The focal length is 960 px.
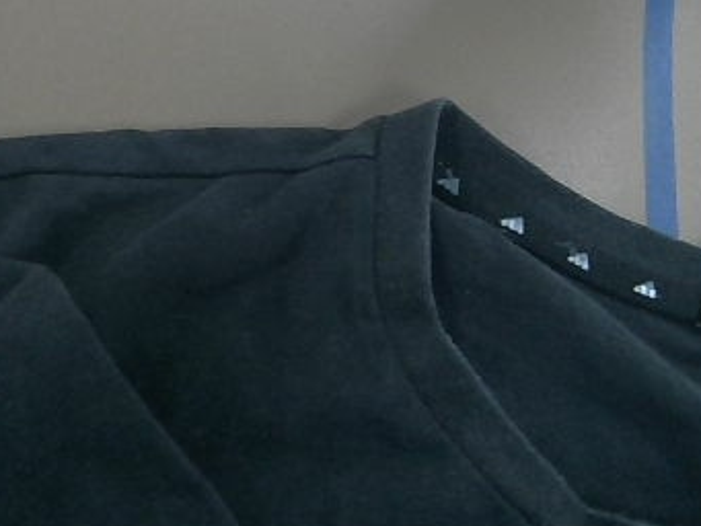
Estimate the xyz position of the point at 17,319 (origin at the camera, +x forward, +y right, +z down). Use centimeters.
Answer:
(21.8, -7.8, 1.3)

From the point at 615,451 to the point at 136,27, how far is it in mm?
176

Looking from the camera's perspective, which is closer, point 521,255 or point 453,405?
point 453,405

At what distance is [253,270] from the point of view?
0.247 m

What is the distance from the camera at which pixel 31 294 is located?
0.222m

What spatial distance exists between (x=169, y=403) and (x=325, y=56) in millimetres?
116

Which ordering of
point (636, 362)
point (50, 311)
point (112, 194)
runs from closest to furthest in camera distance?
point (50, 311)
point (112, 194)
point (636, 362)

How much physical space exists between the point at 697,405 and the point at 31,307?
0.571 ft

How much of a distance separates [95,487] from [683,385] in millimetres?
156

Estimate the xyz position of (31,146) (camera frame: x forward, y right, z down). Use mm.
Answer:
(243, -84, -30)

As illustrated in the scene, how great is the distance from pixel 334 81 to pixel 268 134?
3.0 cm

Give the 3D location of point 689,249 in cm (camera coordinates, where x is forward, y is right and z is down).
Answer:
(29.0, 9.7, -0.4)

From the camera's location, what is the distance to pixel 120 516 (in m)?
0.211

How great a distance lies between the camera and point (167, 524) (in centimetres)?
21.4

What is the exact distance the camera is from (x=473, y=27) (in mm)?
303

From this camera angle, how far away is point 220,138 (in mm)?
262

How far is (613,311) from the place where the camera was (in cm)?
28.1

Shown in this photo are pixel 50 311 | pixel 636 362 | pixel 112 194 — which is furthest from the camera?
pixel 636 362

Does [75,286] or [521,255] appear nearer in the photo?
[75,286]

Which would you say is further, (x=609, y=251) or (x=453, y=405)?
(x=609, y=251)

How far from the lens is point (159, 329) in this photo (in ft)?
0.771

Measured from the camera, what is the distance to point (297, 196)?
255 mm

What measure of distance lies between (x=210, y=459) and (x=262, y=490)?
1.4 centimetres
